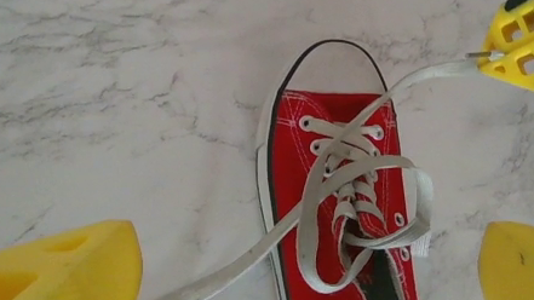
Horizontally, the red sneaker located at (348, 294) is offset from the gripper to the right.
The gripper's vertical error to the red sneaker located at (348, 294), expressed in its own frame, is 4.7 in down.
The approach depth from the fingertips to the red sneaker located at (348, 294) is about 3.2 in.
